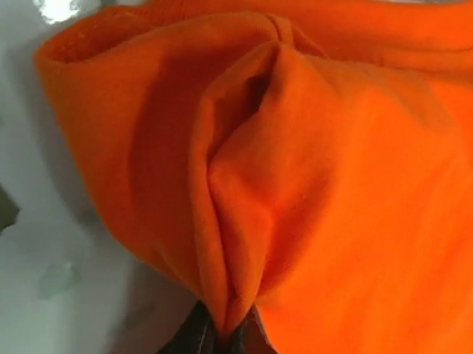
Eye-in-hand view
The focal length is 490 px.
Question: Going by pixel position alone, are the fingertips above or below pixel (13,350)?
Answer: above

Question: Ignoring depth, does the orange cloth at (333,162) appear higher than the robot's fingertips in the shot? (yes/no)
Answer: yes

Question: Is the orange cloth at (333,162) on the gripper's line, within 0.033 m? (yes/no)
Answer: no

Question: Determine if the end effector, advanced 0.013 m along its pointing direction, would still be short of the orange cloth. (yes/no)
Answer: yes

